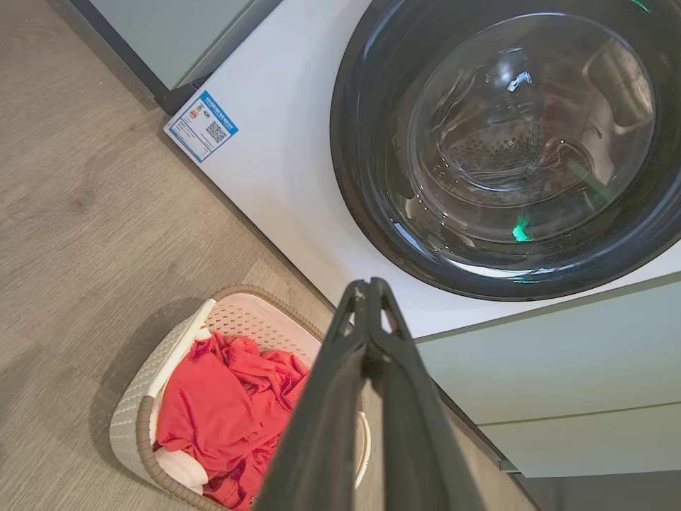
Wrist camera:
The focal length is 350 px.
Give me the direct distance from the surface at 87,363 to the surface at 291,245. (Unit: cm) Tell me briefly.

Close to 34.0 cm.

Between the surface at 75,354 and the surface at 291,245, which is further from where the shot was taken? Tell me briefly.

It would be the surface at 291,245.

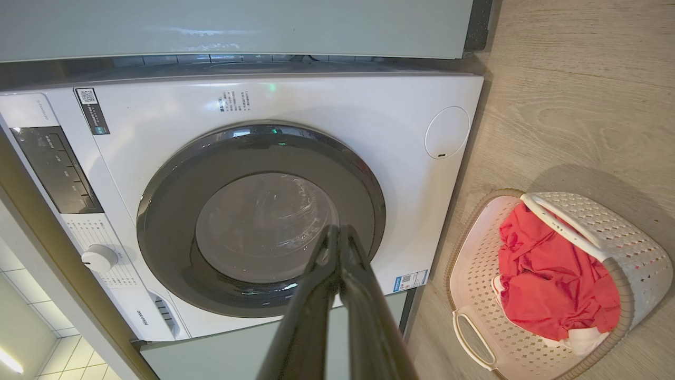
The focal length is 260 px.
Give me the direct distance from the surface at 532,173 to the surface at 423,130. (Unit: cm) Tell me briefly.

Close to 21.3 cm.

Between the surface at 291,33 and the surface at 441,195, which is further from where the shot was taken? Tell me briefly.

It would be the surface at 441,195.

